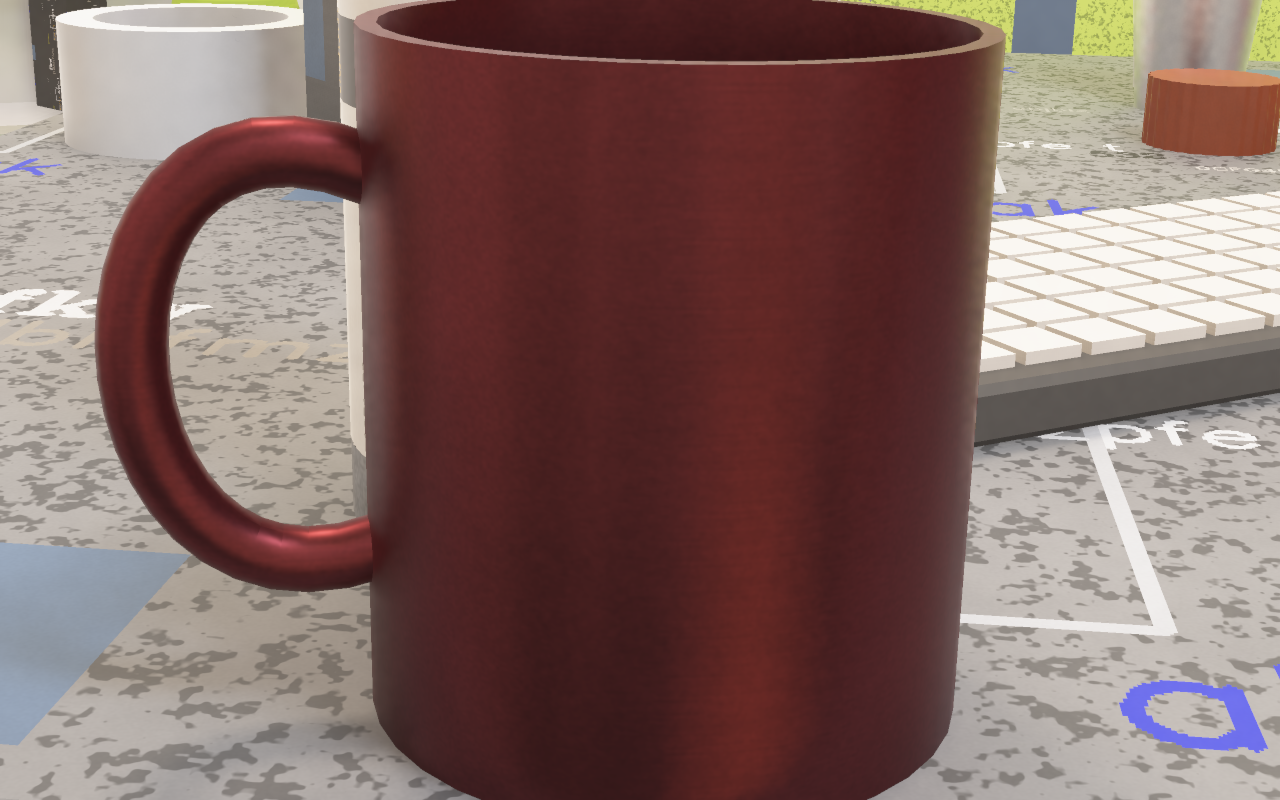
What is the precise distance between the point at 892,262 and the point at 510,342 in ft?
0.16

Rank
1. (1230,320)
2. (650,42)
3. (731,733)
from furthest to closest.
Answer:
(1230,320) → (650,42) → (731,733)

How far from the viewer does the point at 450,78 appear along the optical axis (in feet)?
0.73

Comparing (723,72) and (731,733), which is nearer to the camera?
(723,72)

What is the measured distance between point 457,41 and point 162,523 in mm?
85

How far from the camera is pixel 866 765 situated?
9.83 inches

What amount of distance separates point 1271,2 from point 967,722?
950mm

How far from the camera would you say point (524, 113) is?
0.22 meters

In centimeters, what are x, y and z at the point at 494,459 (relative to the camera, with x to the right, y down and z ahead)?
(-1.9, 0.8, 23.3)

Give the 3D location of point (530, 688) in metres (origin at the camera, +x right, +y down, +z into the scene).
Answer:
(-0.014, 0.038, 0.240)

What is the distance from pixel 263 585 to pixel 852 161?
0.11m

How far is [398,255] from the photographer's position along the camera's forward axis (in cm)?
23.8

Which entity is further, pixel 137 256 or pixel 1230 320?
pixel 1230 320

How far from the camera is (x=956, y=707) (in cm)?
27.8

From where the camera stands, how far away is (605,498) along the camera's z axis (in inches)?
9.01

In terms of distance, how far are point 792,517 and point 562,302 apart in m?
0.04

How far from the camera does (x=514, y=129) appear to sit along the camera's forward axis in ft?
0.72

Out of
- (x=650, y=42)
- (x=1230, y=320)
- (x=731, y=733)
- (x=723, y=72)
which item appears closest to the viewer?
(x=723, y=72)

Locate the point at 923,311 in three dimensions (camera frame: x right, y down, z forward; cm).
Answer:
(3.6, -1.1, 23.4)

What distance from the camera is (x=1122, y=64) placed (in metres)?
1.02

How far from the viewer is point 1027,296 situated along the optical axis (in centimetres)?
45.1

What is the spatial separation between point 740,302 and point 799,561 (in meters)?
0.04
